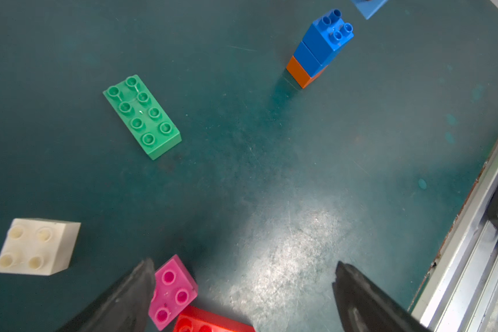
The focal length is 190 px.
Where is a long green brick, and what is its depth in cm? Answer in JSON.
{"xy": [141, 116], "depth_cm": 16.1}
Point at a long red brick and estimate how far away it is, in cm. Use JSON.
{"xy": [213, 327], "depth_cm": 13.9}
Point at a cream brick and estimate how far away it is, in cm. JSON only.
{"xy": [36, 246], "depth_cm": 12.8}
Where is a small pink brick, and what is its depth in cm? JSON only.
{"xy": [173, 291], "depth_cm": 13.7}
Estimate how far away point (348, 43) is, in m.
0.25
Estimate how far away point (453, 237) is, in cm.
22.1
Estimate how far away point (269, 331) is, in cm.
16.2
